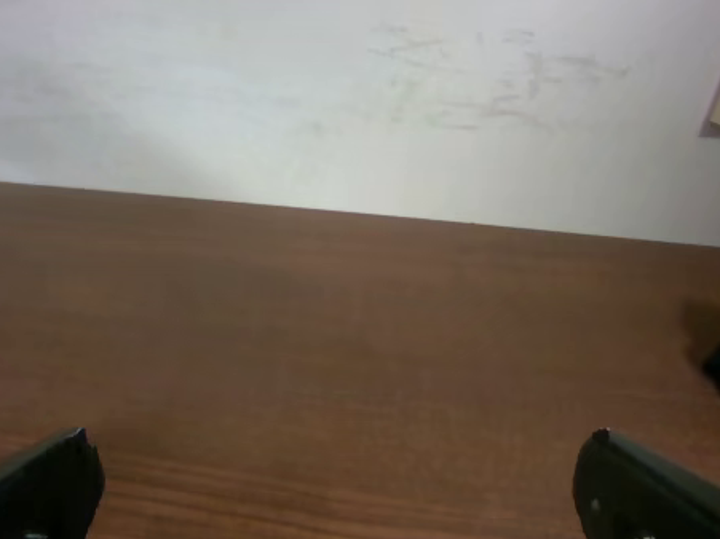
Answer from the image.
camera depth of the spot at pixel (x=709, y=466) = 13.0 inches
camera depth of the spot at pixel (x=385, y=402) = 13.8 inches
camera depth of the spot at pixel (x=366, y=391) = 14.1 inches
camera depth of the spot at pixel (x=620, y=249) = 23.3 inches
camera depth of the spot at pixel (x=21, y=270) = 17.9 inches
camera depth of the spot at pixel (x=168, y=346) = 15.0 inches
